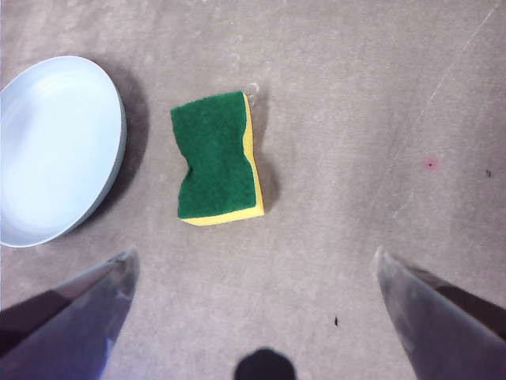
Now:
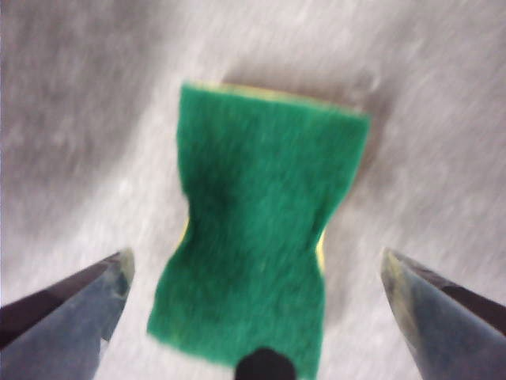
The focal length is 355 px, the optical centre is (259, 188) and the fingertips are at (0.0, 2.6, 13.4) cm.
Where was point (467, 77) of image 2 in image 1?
[294, 70]
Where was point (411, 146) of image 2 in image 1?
[282, 106]
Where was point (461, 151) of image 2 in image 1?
[304, 98]
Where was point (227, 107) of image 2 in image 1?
[187, 108]
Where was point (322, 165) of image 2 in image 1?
[229, 113]
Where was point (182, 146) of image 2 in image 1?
[176, 133]
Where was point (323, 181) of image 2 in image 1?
[232, 120]
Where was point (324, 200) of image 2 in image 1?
[236, 127]
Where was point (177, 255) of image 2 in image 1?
[185, 178]
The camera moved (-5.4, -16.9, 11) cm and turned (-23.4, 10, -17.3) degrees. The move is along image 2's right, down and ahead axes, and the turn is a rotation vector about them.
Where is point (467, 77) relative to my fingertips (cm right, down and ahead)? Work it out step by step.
Same point in image 1: (294, 70)
Lens distortion: small
Corrected for the turn = (294, 70) rotated by (23.4, -10, 17.3) degrees = (300, -112)
Disparity in y = -112 - 77 = -189 px
Pixels from centre = -112 - 188 = -300 px
Depth = (focal length * move down - pixels from centre * move ahead) / disparity = (355 * (-16.9) - (-300) * 11) / (-189) = (-5999.5 - (-3300)) / (-189) = -2699.5 / (-189) = 14.3 cm
Right of the camera = (x - centre x) * depth / focal length = (467 - 259) * 14.3 / 355 = 8.4 cm
Down from the camera = (y - centre y) * depth / focal length = (77 - 188) * 14.3 / 355 = -4.5 cm
Offset = (right, down, depth) - fingertips = (8.4, -4.5, 14.3) - (0.0, 2.6, 13.4) = (8.4, -7.1, 0.9) cm
Between the fingers? no
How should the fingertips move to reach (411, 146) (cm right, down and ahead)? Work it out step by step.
Same point in image 1: (282, 106)
Lens distortion: small
Corrected for the turn = (282, 106) rotated by (23.4, -10, 17.3) degrees = (271, -67)
Disparity in y = -67 - 146 = -213 px
Pixels from centre = -67 - 188 = -255 px
Depth = (focal length * move down - pixels from centre * move ahead) / disparity = (355 * (-16.9) - (-255) * 11) / (-213) = (-5999.5 - (-2805)) / (-213) = -3194.5 / (-213) = 15.0 cm
Right of the camera = (x - centre x) * depth / focal length = (411 - 259) * 15.0 / 355 = 6.4 cm
Down from the camera = (y - centre y) * depth / focal length = (146 - 188) * 15.0 / 355 = -1.8 cm
Offset = (right, down, depth) - fingertips = (6.4, -1.8, 15.0) - (0.0, 2.6, 13.4) = (6.4, -4.4, 1.6) cm
Between the fingers? no
